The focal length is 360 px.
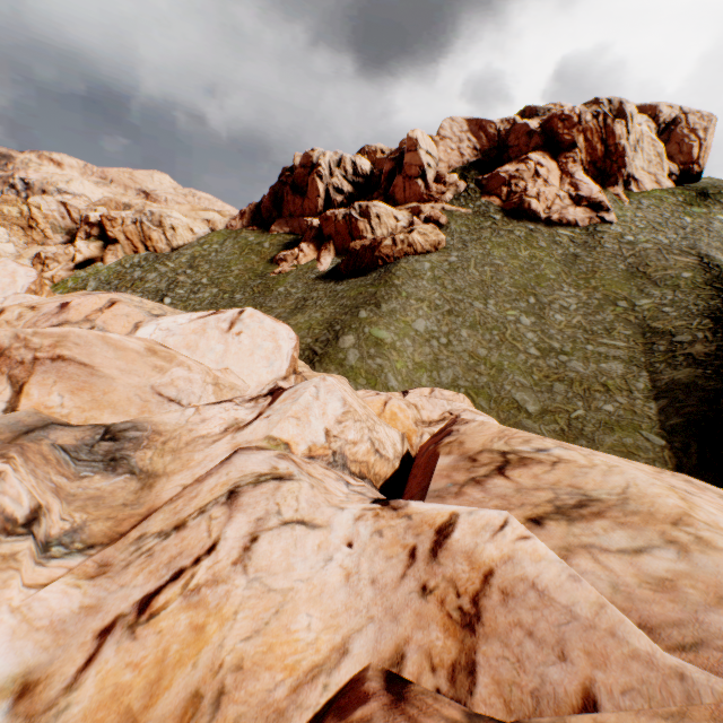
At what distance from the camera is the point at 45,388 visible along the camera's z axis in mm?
8250

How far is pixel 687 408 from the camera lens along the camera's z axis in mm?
20391

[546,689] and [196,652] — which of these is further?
[196,652]

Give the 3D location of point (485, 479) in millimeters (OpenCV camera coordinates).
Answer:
(2693, 2570, 7871)

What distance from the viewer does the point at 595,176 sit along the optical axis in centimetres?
4656

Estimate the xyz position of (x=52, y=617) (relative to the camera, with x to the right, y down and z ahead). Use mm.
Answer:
(-4113, 3406, 4812)

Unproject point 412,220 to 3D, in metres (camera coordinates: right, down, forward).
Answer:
(6.00, -16.43, 42.22)

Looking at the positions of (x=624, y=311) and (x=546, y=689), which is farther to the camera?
(x=624, y=311)

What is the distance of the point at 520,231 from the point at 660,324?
18646 millimetres

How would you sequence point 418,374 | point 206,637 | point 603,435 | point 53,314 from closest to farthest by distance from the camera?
point 206,637 → point 53,314 → point 603,435 → point 418,374

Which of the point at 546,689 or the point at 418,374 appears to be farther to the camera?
the point at 418,374

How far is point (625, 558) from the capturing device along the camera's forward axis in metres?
4.99

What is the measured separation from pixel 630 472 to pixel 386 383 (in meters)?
18.0

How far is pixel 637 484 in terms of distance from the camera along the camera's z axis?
255 inches

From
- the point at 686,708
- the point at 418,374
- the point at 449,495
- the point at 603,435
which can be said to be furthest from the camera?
the point at 418,374

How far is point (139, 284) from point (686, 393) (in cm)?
5329

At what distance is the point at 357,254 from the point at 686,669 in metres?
37.2

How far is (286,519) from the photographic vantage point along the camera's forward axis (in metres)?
5.84

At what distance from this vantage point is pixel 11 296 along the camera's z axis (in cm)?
1596

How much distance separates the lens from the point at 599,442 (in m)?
20.3

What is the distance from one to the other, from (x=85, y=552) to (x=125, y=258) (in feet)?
180

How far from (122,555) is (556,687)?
5921 mm

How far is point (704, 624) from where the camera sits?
12.7ft
